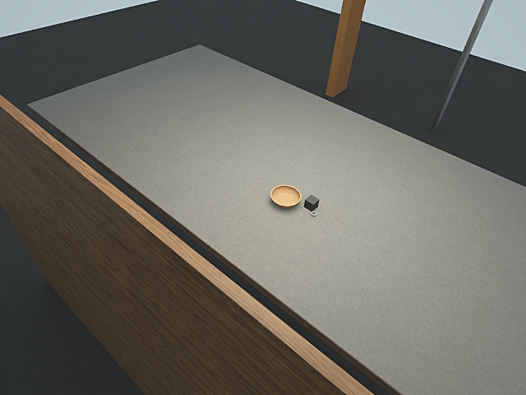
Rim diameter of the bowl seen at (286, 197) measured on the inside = 3.4 inches
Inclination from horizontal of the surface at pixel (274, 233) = 0 deg
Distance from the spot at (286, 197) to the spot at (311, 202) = 3.3 inches
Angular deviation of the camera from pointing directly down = 47 deg
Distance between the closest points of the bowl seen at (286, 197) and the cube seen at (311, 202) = 0.5 inches
